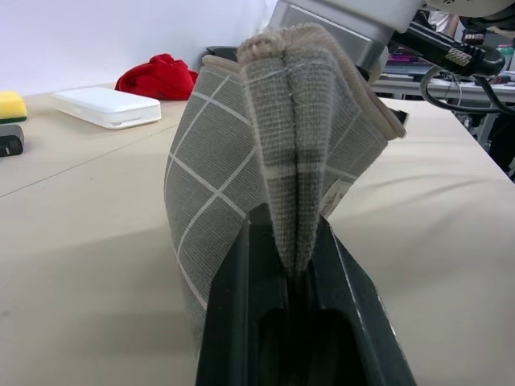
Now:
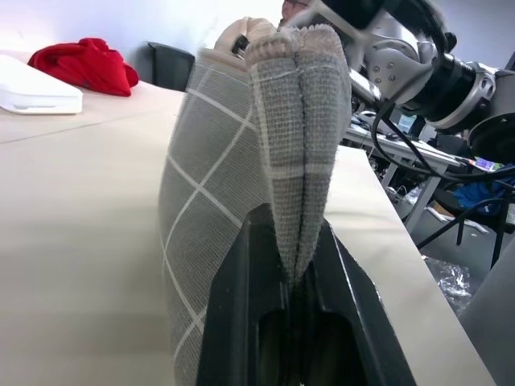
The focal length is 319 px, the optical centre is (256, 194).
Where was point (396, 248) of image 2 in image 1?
[499, 200]
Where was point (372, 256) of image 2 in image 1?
[469, 211]
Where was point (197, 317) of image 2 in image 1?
hidden
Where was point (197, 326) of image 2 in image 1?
hidden
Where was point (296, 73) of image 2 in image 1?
moved
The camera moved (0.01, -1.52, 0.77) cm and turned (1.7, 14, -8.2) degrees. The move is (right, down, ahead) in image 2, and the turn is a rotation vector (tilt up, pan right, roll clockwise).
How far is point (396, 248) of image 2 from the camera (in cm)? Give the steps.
Same point in image 1: (499, 200)
Lens distortion: small
Without the rotation = (499, 200) rotated by (-1.7, -14, 8.2) degrees = (391, 233)
Parallax in y = 233 - 248 = -15 px
Pixels from centre = 233 - 194 = 39 px
Depth = (focal length * move down - pixels from centre * move ahead) / parallax = (319 * (-1.52) - 39 * 0.77) / (-15) = (-484.88 - 30.03) / (-15) = -514.91 / (-15) = 34.3 cm
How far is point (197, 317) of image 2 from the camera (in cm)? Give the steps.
Same point in image 1: hidden, so can't triangulate
Estimated depth: about 10.9 cm
